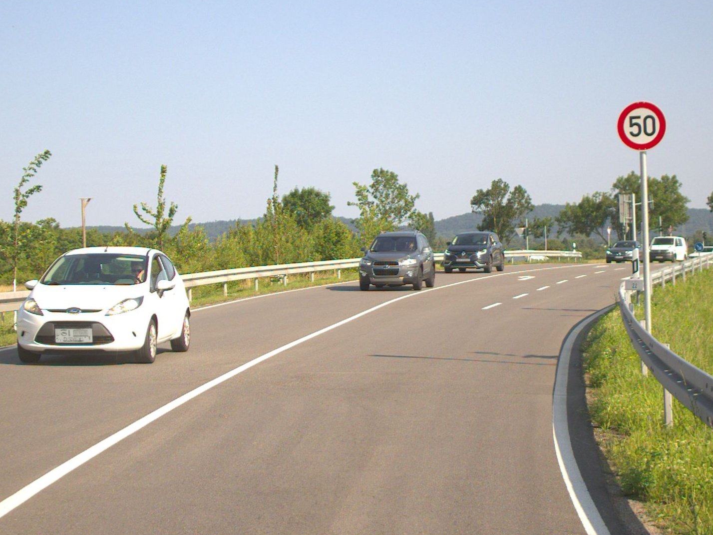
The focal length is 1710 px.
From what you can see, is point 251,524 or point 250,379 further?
point 250,379

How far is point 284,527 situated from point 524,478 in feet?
8.13

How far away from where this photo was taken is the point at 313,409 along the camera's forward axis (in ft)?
50.6

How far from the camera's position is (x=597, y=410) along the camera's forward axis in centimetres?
1567

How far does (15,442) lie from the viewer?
502 inches

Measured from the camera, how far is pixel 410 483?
1084 centimetres

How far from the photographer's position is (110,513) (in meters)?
9.57

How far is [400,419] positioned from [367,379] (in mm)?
4060

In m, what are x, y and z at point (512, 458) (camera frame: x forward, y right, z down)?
(12.27, 1.12, 1.36)

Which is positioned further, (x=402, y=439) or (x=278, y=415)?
(x=278, y=415)

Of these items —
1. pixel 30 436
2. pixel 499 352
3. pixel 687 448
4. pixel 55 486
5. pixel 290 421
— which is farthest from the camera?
pixel 499 352

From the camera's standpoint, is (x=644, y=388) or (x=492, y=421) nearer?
(x=492, y=421)

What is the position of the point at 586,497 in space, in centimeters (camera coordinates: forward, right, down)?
(1038, 139, 138)

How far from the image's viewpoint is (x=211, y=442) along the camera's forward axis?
42.0 ft

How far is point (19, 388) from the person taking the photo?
17426 millimetres

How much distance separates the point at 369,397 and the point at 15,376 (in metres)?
4.39

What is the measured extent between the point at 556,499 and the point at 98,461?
328 cm

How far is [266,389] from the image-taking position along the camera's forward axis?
57.3ft

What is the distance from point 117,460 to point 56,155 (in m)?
29.2

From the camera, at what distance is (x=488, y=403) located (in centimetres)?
1622

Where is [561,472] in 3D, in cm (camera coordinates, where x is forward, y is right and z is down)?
(1160, 139, 138)

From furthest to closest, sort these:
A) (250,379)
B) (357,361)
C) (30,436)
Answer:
(357,361) → (250,379) → (30,436)

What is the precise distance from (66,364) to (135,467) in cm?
920
